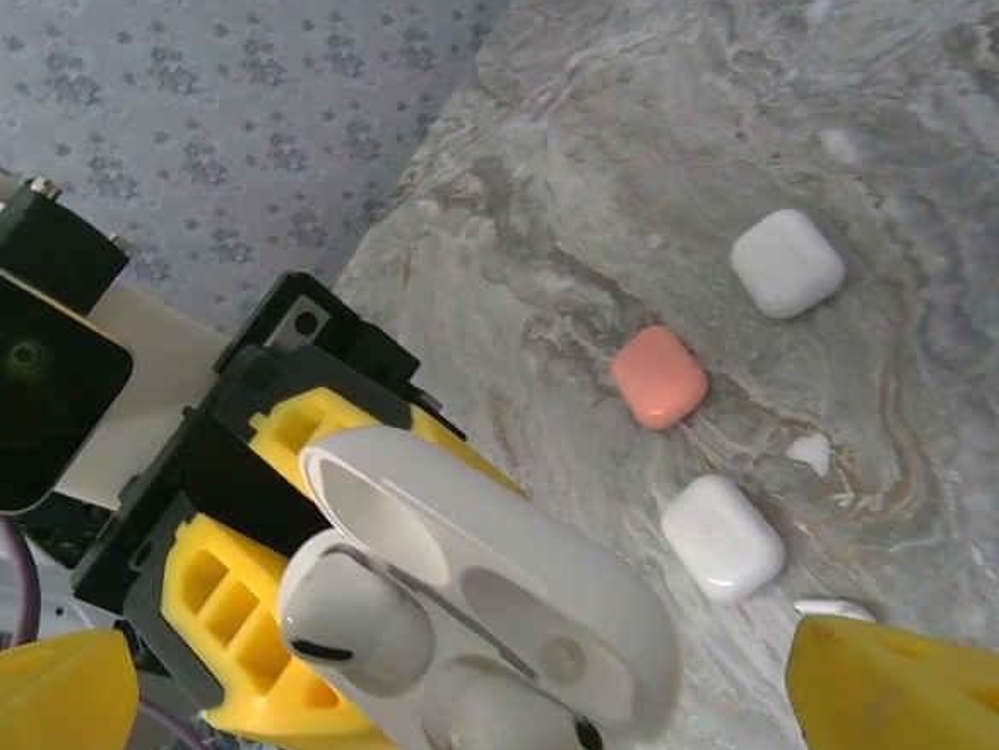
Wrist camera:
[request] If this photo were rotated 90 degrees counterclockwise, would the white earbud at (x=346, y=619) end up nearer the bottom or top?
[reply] bottom
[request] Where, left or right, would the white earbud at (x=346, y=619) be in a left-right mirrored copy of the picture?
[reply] right
